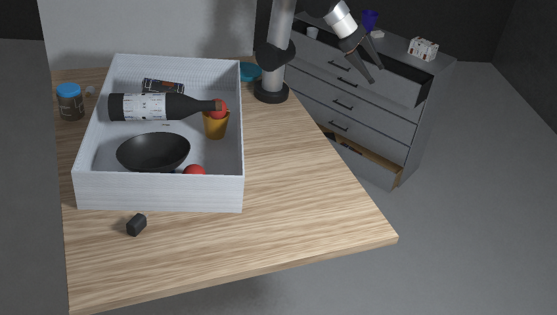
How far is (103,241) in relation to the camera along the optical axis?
117.8cm

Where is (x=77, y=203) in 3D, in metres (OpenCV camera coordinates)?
(-0.486, 0.110, 1.235)

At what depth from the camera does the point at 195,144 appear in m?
1.499

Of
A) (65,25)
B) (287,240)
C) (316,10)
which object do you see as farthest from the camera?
(65,25)

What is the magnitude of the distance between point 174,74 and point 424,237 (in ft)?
5.183

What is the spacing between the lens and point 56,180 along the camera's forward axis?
2.651m

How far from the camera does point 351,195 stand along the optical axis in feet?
4.596

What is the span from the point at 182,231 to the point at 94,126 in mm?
397

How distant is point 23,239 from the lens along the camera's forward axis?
2.325 meters

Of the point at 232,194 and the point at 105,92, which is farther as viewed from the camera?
the point at 105,92

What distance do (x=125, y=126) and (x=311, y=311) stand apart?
3.810 feet

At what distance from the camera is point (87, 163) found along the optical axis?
1.305 metres

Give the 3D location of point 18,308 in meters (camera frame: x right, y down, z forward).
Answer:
(-1.039, 0.605, 2.044)

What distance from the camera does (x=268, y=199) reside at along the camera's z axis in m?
1.352

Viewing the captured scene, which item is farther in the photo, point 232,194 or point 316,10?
point 316,10

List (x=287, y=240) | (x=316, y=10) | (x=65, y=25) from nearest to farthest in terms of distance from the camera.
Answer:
(x=287, y=240) < (x=316, y=10) < (x=65, y=25)

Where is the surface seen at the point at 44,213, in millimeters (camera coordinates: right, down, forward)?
(-1125, 270, 2462)

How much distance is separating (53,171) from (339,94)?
1599 millimetres

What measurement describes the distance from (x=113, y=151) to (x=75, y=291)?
47.4 centimetres

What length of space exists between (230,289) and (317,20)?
5.004 feet

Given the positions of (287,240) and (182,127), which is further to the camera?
(182,127)

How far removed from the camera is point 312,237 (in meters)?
1.258

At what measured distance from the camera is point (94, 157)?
139.1 centimetres
